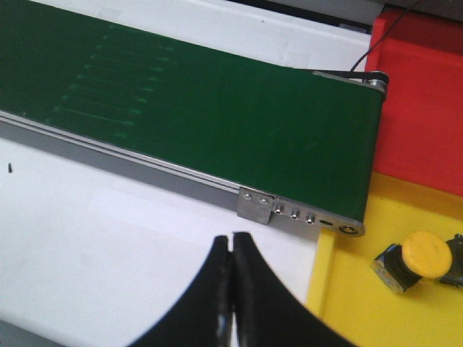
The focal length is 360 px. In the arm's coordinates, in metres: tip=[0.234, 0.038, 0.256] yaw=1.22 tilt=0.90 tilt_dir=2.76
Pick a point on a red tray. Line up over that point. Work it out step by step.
Red tray: at (419, 109)
Going straight down, the gripper lands at: (228, 339)
Error right in the picture ~ 0.240 m
Error up in the picture ~ 0.257 m
Picture right, in the arm's axes = (cos(yaw), sin(yaw)) = (cos(1.22), sin(1.22)) = (0.344, 0.939)
Picture up, in the arm's axes = (-sin(yaw), cos(yaw)) = (-0.939, 0.344)
Move = error right * picture right + error up * picture up = 0.240 * (0.344, 0.939) + 0.257 * (-0.939, 0.344) = (-0.159, 0.314) m
Target = tip + move = (0.234, 0.038) + (-0.159, 0.314) = (0.075, 0.352) m
Length of the move = sqrt((-0.159)**2 + 0.314**2) = 0.352 m
Lined up before moving (within 0.02 m)? 0.352 >= 0.02, so no
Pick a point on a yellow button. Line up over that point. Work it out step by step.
Yellow button: at (425, 255)
Going straight down, the gripper lands at: (228, 339)
Error right in the picture ~ 0.155 m
Error up in the picture ~ 0.053 m
Picture right, in the arm's axes = (cos(yaw), sin(yaw)) = (cos(1.22), sin(1.22)) = (0.344, 0.939)
Picture up, in the arm's axes = (-sin(yaw), cos(yaw)) = (-0.939, 0.344)
Move = error right * picture right + error up * picture up = 0.155 * (0.344, 0.939) + 0.053 * (-0.939, 0.344) = (0.004, 0.164) m
Target = tip + move = (0.234, 0.038) + (0.004, 0.164) = (0.238, 0.202) m
Length of the move = sqrt(0.004**2 + 0.164**2) = 0.164 m
Lined up before moving (within 0.02 m)? 0.164 >= 0.02, so no
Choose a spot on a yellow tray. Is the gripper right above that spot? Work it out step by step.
Yellow tray: at (362, 318)
Going straight down, the gripper lands at: (228, 339)
Error right in the picture ~ 0.124 m
Error up in the picture ~ 0.017 m
Picture right, in the arm's axes = (cos(yaw), sin(yaw)) = (cos(1.22), sin(1.22)) = (0.344, 0.939)
Picture up, in the arm's axes = (-sin(yaw), cos(yaw)) = (-0.939, 0.344)
Move = error right * picture right + error up * picture up = 0.124 * (0.344, 0.939) + 0.017 * (-0.939, 0.344) = (0.027, 0.122) m
Target = tip + move = (0.234, 0.038) + (0.027, 0.122) = (0.261, 0.160) m
Length of the move = sqrt(0.027**2 + 0.122**2) = 0.125 m
Lined up (within 0.02 m)? 0.125 >= 0.02, so no
